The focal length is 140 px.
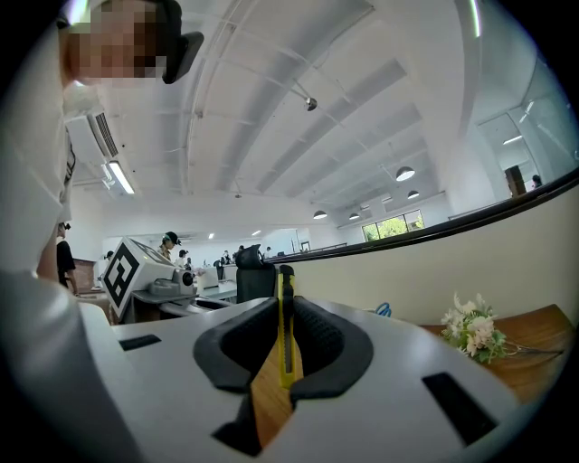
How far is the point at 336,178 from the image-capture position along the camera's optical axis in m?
4.636

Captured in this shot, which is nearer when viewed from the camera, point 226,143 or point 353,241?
point 226,143

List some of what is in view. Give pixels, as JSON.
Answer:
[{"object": "utility knife", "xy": [285, 330]}]

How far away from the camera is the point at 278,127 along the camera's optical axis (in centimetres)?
261.1

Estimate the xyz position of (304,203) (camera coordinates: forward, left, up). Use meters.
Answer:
(5.951, -0.697, 1.120)

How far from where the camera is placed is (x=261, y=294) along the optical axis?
32.75 inches

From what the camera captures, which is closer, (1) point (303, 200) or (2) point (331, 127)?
(2) point (331, 127)

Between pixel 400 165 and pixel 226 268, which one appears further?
pixel 400 165

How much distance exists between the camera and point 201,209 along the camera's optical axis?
3921 millimetres

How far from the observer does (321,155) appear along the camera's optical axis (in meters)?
3.599

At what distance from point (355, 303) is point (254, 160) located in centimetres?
382.4

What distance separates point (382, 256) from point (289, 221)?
16.494 feet

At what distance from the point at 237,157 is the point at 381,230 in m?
6.002

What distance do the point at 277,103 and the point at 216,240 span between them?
14.504ft

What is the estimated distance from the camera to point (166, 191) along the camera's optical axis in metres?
3.197

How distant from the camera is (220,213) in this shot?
4.226 meters

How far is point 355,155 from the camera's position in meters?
3.593

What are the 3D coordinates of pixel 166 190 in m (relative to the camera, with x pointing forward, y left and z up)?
(3.165, 3.590, 1.148)
